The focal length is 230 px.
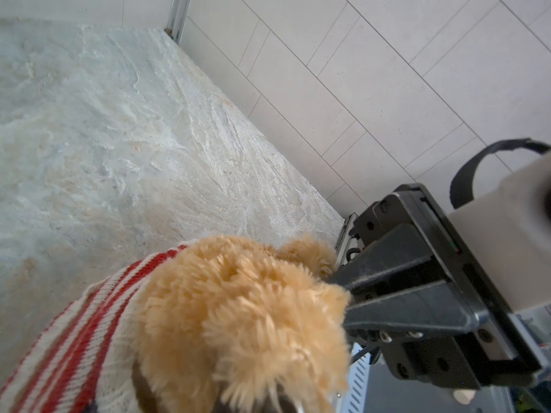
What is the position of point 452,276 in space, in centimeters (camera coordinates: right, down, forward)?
(8.4, 3.2, 11.7)

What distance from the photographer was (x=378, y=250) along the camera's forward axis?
123mm

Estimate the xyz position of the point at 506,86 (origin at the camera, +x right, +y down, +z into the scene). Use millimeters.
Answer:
(426, -207, 491)

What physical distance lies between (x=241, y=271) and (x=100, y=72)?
1.760 feet

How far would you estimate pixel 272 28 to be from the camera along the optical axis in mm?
594

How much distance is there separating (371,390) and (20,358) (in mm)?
480

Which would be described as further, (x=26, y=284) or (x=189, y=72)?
(x=189, y=72)

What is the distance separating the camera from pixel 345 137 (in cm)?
63.5

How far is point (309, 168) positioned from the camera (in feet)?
2.32

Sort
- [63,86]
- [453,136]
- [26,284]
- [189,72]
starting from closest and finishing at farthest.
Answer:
[26,284], [63,86], [453,136], [189,72]

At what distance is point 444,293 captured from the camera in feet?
0.37

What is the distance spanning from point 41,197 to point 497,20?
29.84 inches

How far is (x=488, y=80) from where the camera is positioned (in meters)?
0.50

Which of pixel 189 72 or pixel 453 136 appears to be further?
pixel 189 72

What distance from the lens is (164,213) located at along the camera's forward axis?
0.35 meters

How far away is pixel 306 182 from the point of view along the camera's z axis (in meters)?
0.65

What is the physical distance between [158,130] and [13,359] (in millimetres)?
365

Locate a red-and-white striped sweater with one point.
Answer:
[84,340]
